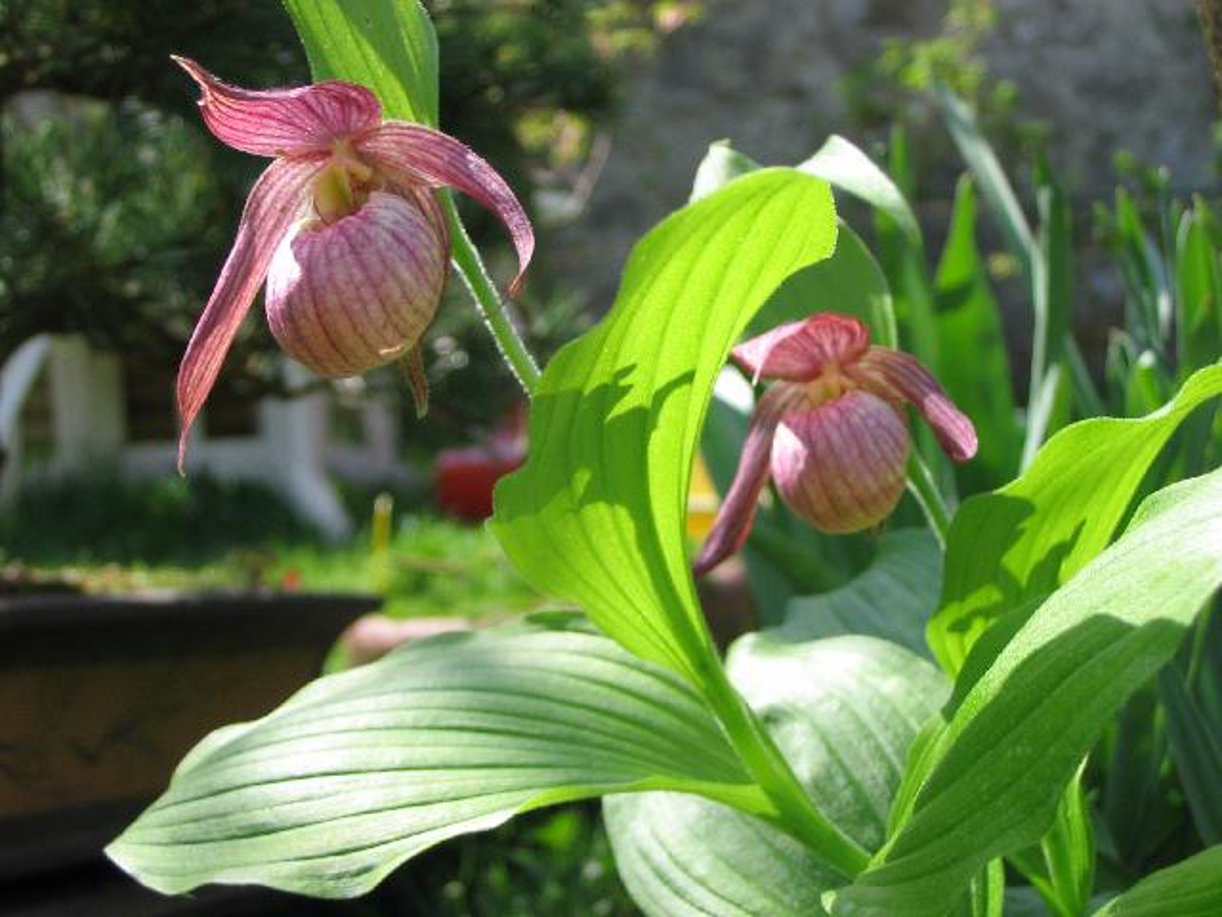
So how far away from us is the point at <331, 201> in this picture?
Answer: 51.0 cm
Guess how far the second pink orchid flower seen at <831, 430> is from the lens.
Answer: 54.5 cm
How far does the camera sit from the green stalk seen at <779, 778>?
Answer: 54.4 cm
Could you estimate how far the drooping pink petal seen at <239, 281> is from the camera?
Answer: 51.3 cm
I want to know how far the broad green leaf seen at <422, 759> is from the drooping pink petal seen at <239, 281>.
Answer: 12.0 cm
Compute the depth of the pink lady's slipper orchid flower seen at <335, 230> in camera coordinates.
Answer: 49.6 cm
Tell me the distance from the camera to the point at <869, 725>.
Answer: 59.3 cm
